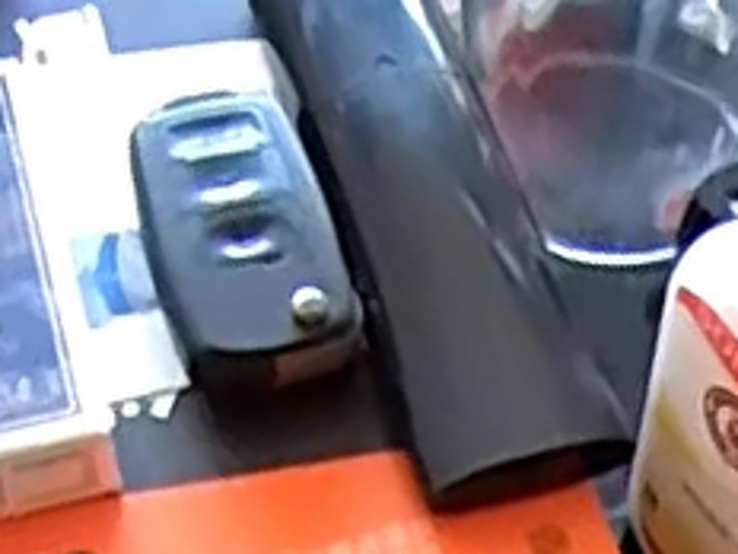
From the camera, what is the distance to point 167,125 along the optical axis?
1.140 feet

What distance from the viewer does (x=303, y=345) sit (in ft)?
1.054

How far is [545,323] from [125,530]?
3.17 inches

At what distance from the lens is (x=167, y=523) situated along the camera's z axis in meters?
0.315

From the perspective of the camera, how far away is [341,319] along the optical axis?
32.3 centimetres

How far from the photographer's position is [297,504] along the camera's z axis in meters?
0.318

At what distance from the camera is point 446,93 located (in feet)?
1.156

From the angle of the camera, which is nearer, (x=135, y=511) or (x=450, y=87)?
(x=135, y=511)

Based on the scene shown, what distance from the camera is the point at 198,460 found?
0.334 m

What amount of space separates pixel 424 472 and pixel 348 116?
7.7 cm

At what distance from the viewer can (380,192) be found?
34.3 cm

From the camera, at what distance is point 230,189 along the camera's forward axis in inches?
13.23

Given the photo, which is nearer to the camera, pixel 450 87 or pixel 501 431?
pixel 501 431

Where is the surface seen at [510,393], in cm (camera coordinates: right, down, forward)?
(2.4, 2.0, 31.8)

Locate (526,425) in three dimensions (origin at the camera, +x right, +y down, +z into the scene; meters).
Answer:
(0.027, 0.025, 0.314)

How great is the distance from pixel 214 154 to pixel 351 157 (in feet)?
0.084

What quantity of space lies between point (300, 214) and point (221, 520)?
5.7 centimetres

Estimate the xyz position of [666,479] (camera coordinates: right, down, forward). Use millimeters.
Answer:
(55, 37, 339)

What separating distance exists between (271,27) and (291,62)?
0.014m

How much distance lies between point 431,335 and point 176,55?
0.311 ft
